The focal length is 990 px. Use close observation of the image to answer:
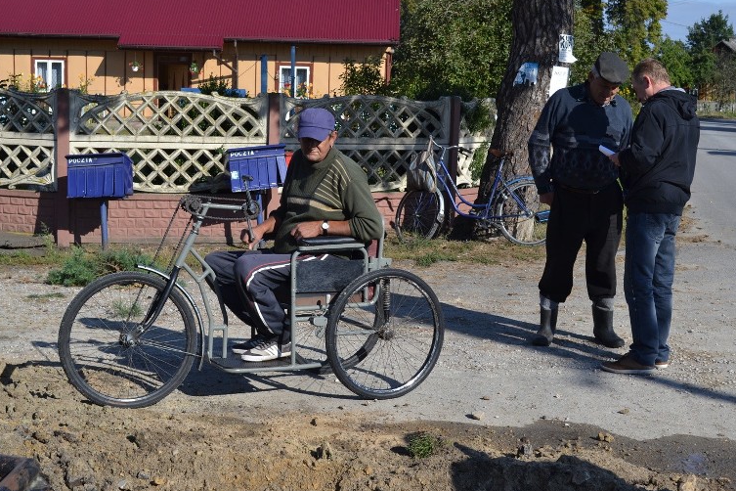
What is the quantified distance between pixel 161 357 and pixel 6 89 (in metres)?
7.31

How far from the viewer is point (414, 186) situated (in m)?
12.4

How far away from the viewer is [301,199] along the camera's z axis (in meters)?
5.84

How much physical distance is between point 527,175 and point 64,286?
5.64m

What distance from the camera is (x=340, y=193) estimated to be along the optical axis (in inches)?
228

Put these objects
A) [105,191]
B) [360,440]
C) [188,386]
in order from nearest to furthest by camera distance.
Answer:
[360,440]
[188,386]
[105,191]

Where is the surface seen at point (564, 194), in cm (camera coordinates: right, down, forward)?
(140, -37, 704)

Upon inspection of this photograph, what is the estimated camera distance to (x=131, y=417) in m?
5.45

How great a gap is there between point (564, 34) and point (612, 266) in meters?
5.19

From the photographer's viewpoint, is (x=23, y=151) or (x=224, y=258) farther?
(x=23, y=151)

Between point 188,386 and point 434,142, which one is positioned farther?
point 434,142

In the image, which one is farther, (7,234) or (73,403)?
(7,234)

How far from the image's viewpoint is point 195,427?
17.6 ft

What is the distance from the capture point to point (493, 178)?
1225 cm

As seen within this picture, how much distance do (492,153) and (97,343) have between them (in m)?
7.11

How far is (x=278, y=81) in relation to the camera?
2875cm

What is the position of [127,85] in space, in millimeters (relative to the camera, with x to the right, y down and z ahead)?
(-7098, -4719, 29103)

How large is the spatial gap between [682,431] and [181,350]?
290 centimetres

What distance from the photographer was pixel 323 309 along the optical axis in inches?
230

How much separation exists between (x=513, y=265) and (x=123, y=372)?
232 inches

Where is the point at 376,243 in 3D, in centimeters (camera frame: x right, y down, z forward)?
(5, -2, 607)

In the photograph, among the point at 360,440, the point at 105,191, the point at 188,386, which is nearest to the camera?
the point at 360,440

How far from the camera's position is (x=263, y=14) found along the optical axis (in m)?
29.9
